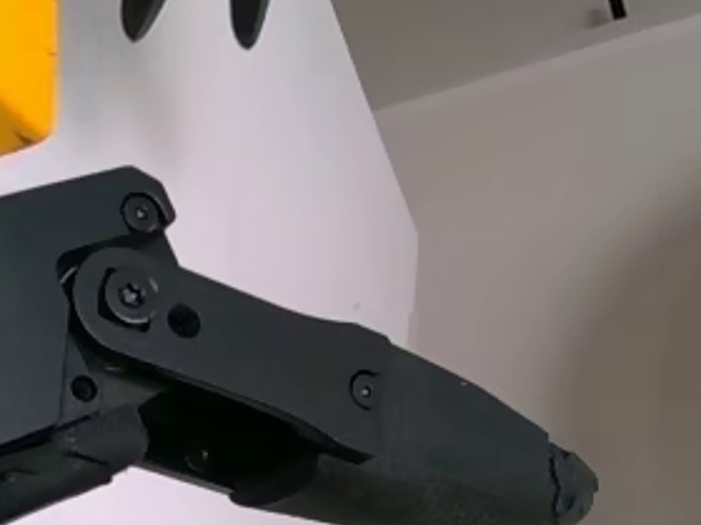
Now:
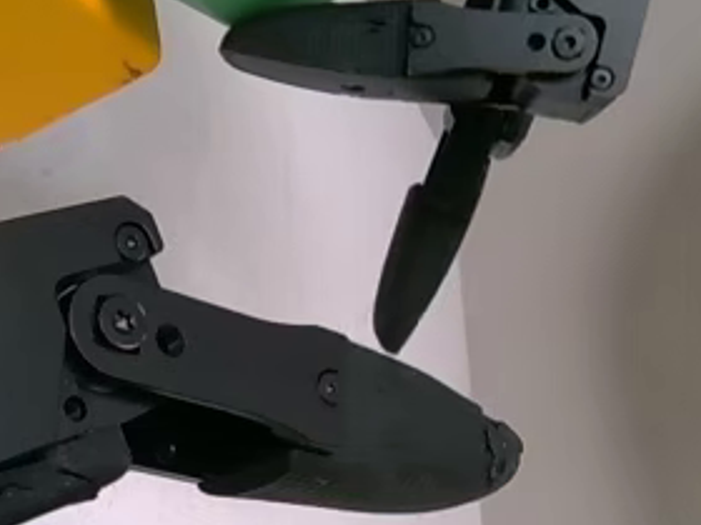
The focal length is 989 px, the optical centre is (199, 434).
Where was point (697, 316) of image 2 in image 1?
[637, 414]
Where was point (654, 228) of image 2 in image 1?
[609, 324]
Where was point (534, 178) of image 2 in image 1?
[503, 259]
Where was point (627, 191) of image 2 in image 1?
[589, 284]
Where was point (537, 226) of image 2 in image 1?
[499, 306]
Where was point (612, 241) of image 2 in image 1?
[567, 330]
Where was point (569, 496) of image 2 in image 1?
out of view
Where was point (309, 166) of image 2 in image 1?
[263, 224]
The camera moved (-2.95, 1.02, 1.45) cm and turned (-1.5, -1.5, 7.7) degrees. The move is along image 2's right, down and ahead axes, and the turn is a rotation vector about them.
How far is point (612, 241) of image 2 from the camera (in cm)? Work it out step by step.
In image 1: (567, 330)
Lens distortion: small
Without the rotation = (567, 330) rotated by (1.5, 1.5, -7.7) degrees = (579, 252)
Disparity in x = 579 - 612 = -33 px
Pixels from centre = 579 - 199 = 380 px
Depth = (focal length * move right - pixels from centre * move ahead) / disparity = (989 * (-2.95) - 380 * 1.45) / (-33) = (-2917.55 - 551) / (-33) = -3468.55 / (-33) = 105.1 cm
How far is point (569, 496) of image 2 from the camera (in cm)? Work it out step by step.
In image 1: out of view, so can't triangulate
Depth ~ 89.5 cm
